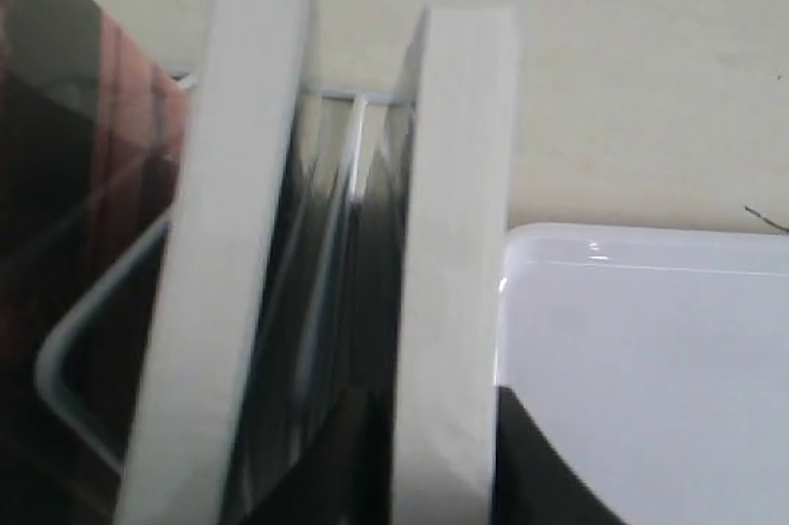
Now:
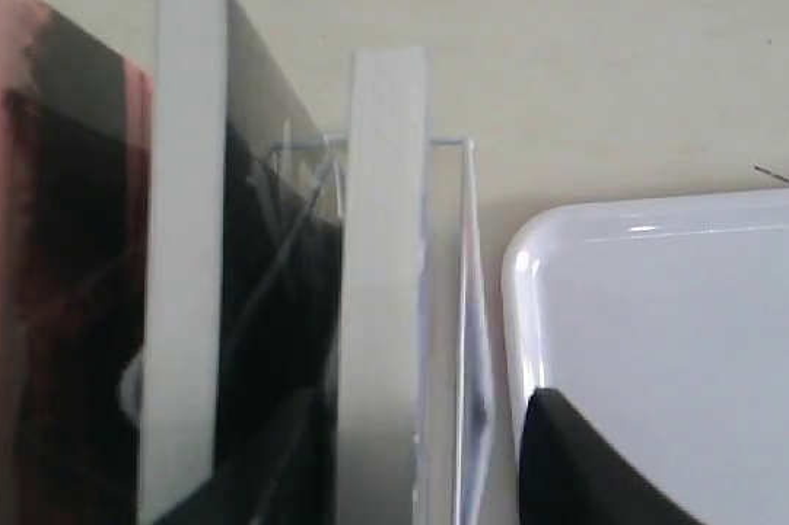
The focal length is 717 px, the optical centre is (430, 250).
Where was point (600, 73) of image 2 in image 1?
[600, 85]
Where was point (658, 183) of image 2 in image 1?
[644, 210]
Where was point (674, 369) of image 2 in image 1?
[632, 408]
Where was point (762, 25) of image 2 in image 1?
[773, 59]
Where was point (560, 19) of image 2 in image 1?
[567, 20]
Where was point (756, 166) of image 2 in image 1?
[746, 207]
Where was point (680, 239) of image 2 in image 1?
[658, 274]
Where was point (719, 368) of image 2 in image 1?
[678, 413]
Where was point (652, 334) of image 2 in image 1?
[615, 369]
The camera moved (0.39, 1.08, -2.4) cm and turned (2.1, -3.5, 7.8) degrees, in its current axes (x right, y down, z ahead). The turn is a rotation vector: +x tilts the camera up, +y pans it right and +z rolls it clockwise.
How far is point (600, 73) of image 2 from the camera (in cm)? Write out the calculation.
Same point in image 1: (600, 85)
Lens distortion: small
Without the rotation = (600, 85) rotated by (-2.1, 3.5, -7.8) degrees = (623, 85)
Disparity in x = 623 - 600 = 23 px
Pixels from centre = 623 - 430 = 193 px
Depth = (focal length × move right - pixels from centre × move ahead) / disparity = (717 × 0.39 - 193 × (-2.4)) / 23 = (279.63 - (-463.2)) / 23 = 742.83 / 23 = 32.3 cm
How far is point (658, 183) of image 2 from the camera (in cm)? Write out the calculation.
Same point in image 1: (644, 210)
Lens distortion: small
Without the rotation = (644, 210) rotated by (-2.1, 3.5, -7.8) degrees = (686, 204)
Disparity in x = 686 - 658 = 28 px
Pixels from centre = 686 - 430 = 256 px
Depth = (focal length × move right - pixels from centre × move ahead) / disparity = (717 × 0.39 - 256 × (-2.4)) / 28 = (279.63 - (-614.4)) / 28 = 894.03 / 28 = 31.9 cm
